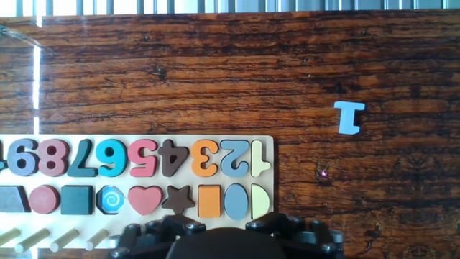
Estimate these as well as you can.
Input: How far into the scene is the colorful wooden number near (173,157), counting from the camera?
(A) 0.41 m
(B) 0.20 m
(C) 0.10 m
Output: A
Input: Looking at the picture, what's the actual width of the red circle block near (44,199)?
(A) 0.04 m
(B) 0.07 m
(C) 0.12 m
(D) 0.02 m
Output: A
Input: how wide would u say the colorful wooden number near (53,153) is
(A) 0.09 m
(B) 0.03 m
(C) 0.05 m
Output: B
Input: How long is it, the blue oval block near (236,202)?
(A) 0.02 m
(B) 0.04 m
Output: B
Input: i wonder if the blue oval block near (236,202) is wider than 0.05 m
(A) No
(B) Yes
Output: A
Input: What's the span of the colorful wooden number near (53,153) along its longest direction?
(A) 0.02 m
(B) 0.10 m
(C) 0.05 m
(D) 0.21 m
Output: C
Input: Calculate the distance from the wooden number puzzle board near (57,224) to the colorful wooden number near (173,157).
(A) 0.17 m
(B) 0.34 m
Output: A
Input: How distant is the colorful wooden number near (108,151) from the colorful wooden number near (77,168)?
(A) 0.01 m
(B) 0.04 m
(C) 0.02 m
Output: B
